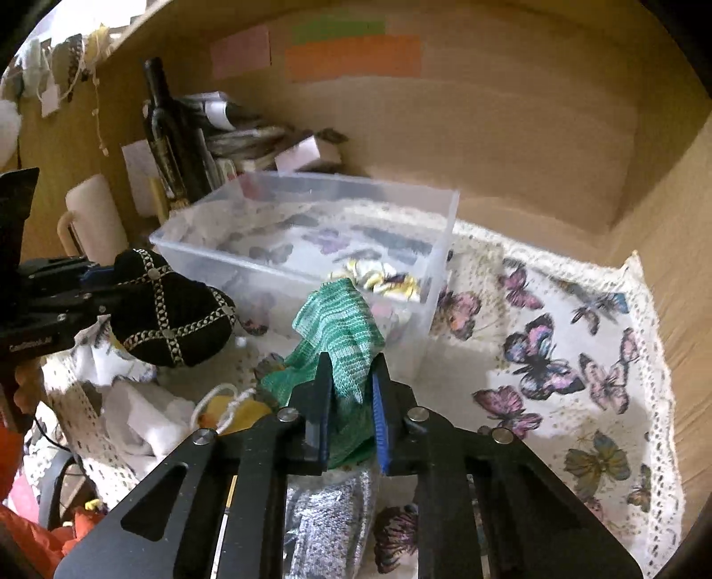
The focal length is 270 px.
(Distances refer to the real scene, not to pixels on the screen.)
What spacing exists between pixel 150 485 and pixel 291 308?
149 mm

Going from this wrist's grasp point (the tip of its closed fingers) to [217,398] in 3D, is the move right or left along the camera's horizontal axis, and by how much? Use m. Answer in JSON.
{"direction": "left", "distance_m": 0.074}

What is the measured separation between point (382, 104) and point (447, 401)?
36.8 cm

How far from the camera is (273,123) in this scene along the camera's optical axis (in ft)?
1.253

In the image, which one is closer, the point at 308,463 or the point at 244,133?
the point at 308,463

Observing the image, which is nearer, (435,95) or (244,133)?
(435,95)

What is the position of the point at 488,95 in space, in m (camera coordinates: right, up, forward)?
(0.176, 0.253, 0.245)

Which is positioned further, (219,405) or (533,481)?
(219,405)

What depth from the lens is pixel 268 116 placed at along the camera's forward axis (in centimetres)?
38.4

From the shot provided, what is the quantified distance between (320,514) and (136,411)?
0.112 metres

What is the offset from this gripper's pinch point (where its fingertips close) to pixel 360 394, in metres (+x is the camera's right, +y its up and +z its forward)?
(0.003, -0.001, -0.030)

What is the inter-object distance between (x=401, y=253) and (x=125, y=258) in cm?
25.9

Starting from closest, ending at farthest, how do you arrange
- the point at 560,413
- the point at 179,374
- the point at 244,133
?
the point at 560,413, the point at 179,374, the point at 244,133

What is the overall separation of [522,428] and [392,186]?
238mm

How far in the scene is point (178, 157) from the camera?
28.9 cm

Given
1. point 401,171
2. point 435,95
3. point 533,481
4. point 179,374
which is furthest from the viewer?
point 401,171

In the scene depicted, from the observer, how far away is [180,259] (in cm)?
20.8

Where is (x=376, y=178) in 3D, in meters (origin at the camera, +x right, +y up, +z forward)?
(0.041, 0.178, 0.394)

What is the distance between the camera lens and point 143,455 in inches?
4.01

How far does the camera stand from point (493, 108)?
10.00 inches

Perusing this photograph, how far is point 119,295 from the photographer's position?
0.130 m

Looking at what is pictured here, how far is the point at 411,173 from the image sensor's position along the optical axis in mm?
365

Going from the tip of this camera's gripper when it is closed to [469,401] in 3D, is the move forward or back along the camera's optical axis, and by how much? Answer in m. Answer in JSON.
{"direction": "forward", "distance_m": 0.037}

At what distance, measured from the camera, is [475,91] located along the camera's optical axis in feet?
0.820

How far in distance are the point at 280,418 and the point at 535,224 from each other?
1.339 feet

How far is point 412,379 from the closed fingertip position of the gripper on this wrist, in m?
0.069

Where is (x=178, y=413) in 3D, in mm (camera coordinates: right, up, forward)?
(-96, -67, 123)
